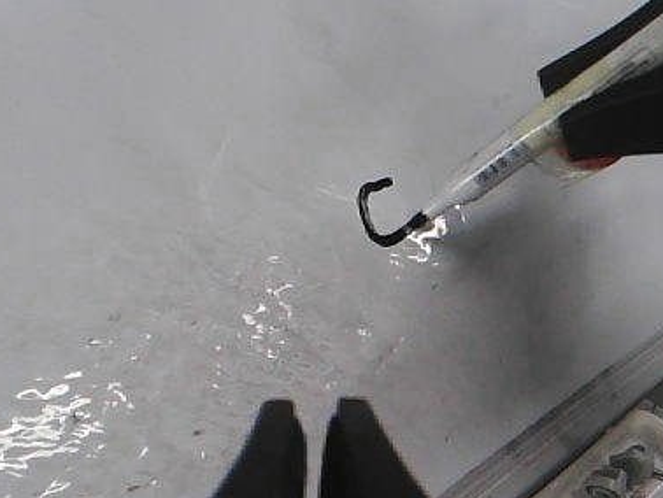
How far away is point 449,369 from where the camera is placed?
0.341m

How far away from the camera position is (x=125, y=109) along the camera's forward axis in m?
0.279

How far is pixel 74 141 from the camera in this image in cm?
26.6

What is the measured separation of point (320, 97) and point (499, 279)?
0.111 meters

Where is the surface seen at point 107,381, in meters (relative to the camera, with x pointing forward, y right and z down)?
(0.257, -0.066, 0.039)

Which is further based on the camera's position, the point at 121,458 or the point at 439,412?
the point at 439,412

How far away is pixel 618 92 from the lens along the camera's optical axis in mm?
292

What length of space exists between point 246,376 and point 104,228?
0.067 meters

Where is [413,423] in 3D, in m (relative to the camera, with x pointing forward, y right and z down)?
(0.324, 0.030, 0.065)

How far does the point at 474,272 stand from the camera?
0.361 m

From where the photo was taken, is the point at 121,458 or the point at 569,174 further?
the point at 569,174

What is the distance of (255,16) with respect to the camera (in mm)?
319

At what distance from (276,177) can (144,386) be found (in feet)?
0.293

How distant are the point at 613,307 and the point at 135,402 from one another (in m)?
0.244

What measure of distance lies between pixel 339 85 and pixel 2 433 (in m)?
0.178

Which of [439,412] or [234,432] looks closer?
[234,432]

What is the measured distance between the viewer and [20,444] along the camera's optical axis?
0.239m

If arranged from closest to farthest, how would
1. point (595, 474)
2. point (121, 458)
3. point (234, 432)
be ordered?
point (121, 458), point (234, 432), point (595, 474)

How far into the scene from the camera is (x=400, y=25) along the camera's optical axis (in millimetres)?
366

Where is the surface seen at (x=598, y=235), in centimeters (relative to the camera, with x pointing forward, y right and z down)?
(41.8, 12.8, -0.6)

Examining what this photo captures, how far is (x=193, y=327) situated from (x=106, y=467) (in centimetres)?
5.0

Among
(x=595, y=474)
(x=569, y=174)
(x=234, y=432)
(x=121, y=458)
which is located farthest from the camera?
(x=595, y=474)

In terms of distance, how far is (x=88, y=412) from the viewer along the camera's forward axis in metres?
0.252
